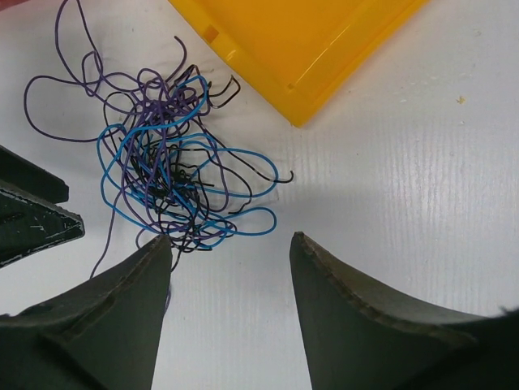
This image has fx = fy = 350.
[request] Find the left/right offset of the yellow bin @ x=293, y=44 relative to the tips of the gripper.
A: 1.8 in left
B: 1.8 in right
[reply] B
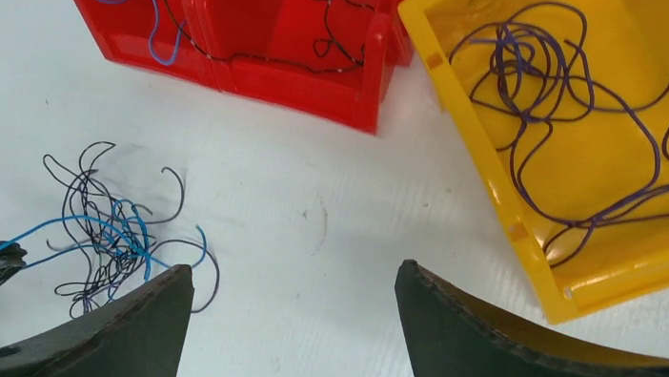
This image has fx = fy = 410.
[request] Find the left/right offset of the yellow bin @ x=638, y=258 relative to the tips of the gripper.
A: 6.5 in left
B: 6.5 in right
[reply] B
